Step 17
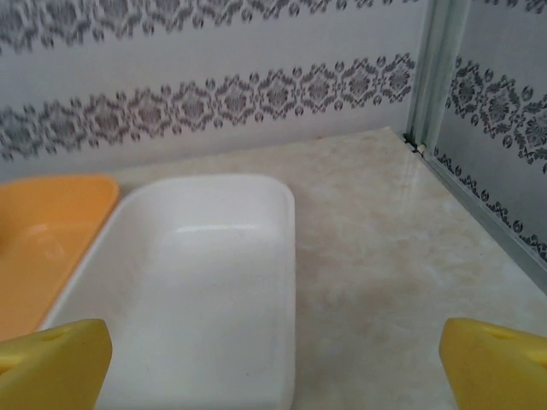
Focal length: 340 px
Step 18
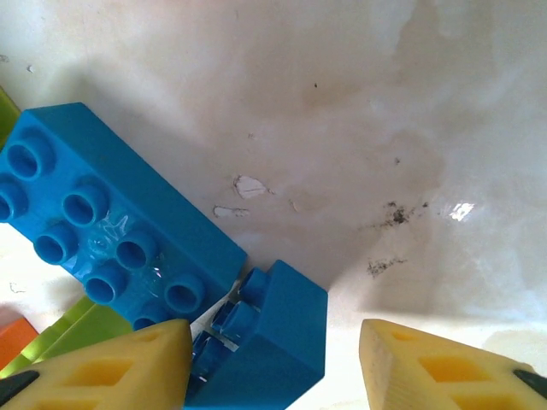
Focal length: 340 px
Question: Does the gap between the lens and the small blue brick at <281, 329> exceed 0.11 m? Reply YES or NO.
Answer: NO

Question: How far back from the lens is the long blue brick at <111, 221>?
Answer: That's 0.085 m.

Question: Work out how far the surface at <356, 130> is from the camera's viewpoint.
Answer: Looks like 0.083 m.

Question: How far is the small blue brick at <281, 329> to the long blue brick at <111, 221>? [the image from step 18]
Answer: Best guess: 0.050 m.

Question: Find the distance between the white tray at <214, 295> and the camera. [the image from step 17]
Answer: Maybe 0.299 m.

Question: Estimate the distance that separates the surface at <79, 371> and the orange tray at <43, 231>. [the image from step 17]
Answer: Around 0.374 m.

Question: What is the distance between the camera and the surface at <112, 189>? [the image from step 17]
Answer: The surface at <112, 189> sits about 0.347 m away.

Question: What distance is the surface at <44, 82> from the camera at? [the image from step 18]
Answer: The camera is 0.092 m from the surface at <44, 82>.

